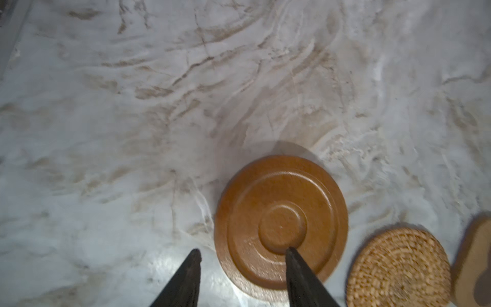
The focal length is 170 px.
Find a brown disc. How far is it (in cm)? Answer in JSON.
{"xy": [282, 206], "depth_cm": 13.8}
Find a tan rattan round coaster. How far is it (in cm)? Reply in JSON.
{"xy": [399, 275], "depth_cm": 15.8}
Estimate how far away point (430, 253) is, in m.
0.16
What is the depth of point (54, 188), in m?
0.13
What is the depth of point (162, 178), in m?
0.13
